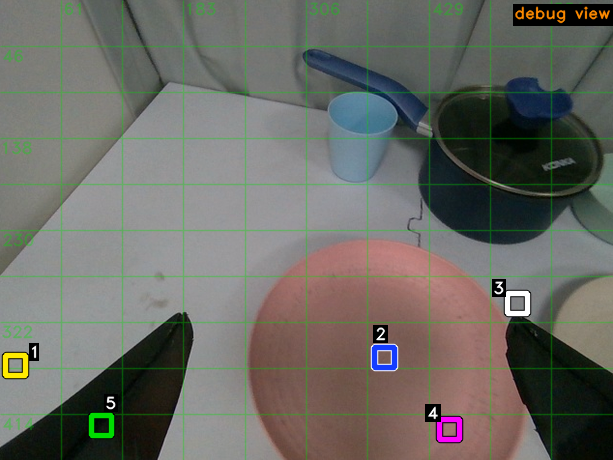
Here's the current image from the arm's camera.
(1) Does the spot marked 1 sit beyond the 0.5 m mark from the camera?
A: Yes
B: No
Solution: B: No
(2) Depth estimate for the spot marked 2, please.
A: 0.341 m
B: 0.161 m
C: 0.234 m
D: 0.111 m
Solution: A: 0.341 m
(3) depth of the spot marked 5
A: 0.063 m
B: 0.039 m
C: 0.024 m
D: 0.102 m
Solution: A: 0.063 m
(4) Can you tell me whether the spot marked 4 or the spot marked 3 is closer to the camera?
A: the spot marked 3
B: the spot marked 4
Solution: B: the spot marked 4
